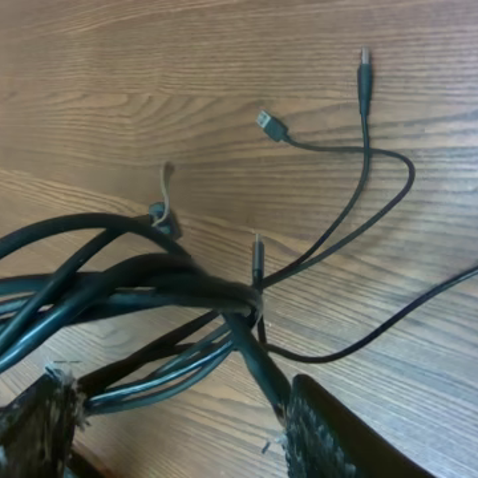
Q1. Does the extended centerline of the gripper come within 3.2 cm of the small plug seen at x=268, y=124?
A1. no

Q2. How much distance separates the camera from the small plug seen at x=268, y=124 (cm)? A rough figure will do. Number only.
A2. 39

